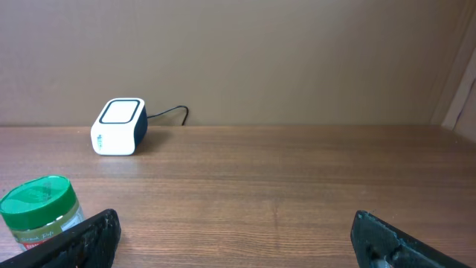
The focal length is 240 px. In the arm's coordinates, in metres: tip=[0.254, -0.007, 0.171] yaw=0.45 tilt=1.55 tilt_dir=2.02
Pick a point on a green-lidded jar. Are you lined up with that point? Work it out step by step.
Green-lidded jar: at (40, 208)
Spot straight below the gripper: below the picture
Gap right in the picture ≈ -0.205 m
Gap up in the picture ≈ 0.118 m
Picture right, in the arm's axes = (cos(yaw), sin(yaw)) = (cos(0.45), sin(0.45)) = (0.900, 0.435)
Picture up, in the arm's axes = (-sin(yaw), cos(yaw)) = (-0.435, 0.900)
Move = gap right × picture right + gap up × picture up = -0.205 × (0.900, 0.435) + 0.118 × (-0.435, 0.900) = (-0.236, 0.017) m
Target = tip + move = (0.254, -0.007) + (-0.236, 0.017) = (0.018, 0.010) m
Length of the move = √((-0.236)² + 0.017²) = 0.237 m
Lined up (within 0.02 m)? 0.237 ≥ 0.02, so no
